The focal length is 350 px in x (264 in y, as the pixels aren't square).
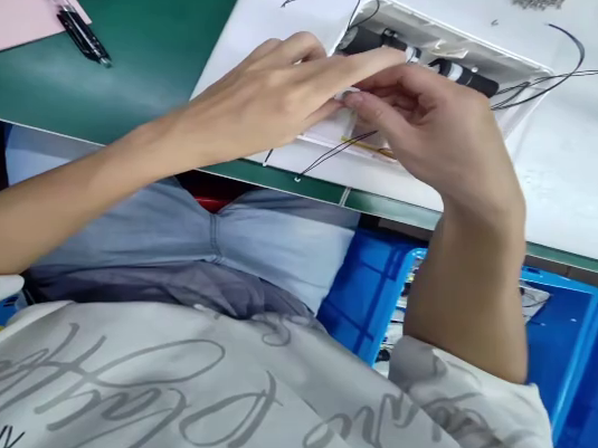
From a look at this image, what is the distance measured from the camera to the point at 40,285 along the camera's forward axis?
1.222ft

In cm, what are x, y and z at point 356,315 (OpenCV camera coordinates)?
(8.3, 18.3, 65.9)

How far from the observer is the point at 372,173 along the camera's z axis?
1.119 ft

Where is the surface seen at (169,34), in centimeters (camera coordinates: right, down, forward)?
(-9.4, -18.5, 21.5)

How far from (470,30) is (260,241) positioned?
0.398 m

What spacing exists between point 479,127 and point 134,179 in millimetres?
214

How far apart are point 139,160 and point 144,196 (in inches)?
9.77

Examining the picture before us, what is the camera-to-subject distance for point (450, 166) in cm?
22.7

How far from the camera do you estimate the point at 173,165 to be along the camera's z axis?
21.1 cm

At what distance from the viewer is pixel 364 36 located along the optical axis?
24.1cm

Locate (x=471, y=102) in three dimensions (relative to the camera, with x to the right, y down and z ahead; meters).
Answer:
(0.099, -0.093, 0.210)

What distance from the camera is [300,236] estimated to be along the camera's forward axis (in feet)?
1.844

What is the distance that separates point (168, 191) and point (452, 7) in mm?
412

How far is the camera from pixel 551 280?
0.738 meters

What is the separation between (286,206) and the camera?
1.916ft

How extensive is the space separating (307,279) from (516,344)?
0.820 ft

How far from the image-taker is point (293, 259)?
0.536 metres

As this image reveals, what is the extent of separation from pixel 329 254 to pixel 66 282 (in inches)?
14.37
